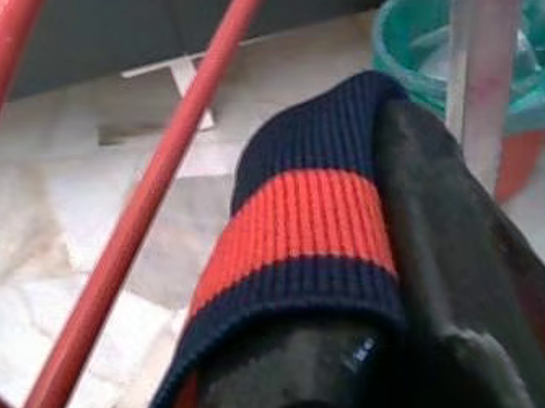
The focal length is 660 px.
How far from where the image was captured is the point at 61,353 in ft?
0.411

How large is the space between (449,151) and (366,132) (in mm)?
10

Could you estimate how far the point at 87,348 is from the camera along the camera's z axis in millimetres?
119

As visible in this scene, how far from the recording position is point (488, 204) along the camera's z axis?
7.4 cm

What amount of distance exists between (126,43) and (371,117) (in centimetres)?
89.1

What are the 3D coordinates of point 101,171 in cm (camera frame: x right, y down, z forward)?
(-29.9, -5.7, 115.4)

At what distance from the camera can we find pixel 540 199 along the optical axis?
94.7cm

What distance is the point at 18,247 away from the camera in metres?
1.076

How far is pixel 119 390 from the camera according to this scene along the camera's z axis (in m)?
0.877

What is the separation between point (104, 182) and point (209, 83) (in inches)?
38.88

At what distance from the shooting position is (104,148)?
1.191m

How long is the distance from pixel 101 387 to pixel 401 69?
567 mm

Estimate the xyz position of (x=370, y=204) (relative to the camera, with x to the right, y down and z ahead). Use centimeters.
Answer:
(1.0, 0.0, 6.7)

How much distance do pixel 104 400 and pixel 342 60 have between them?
2.363 ft

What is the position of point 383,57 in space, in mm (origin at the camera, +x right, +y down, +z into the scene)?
(137, -181, 805)

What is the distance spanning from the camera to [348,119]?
79 millimetres

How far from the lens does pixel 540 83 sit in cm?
73.0
